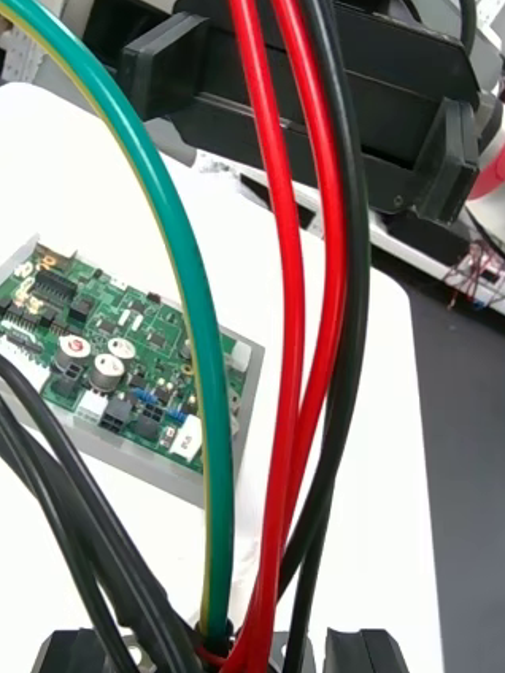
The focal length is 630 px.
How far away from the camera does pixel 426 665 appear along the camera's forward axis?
1.686 feet

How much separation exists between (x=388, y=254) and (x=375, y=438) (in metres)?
2.251

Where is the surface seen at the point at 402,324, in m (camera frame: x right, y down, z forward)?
(0.234, -0.017, 0.981)

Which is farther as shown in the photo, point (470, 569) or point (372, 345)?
point (470, 569)

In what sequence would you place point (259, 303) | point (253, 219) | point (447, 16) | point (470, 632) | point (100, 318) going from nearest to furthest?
point (447, 16), point (100, 318), point (259, 303), point (253, 219), point (470, 632)

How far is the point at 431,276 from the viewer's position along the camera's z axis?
2.870 m

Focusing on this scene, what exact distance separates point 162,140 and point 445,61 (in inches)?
61.85

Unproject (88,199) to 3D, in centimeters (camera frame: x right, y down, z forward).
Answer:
(-21.8, -18.2, 83.0)

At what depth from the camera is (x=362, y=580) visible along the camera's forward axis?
553mm

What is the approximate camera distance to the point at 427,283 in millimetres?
2895

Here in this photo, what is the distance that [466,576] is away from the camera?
5.517 feet

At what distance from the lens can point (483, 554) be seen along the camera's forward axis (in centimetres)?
178.1

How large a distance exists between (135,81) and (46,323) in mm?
231

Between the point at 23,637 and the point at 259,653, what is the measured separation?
0.996ft

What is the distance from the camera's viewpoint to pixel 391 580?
0.568 m

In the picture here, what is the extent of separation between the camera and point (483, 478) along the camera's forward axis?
2.050 metres

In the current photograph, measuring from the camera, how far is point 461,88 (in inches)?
9.06

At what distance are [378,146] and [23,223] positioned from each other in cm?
57.1

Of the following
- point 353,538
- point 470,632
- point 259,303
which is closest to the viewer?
point 353,538

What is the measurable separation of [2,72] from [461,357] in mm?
2210

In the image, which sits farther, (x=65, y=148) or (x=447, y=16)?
(x=65, y=148)

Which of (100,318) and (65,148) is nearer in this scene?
(100,318)

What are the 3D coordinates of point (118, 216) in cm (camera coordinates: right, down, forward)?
(-17.9, -15.9, 83.5)
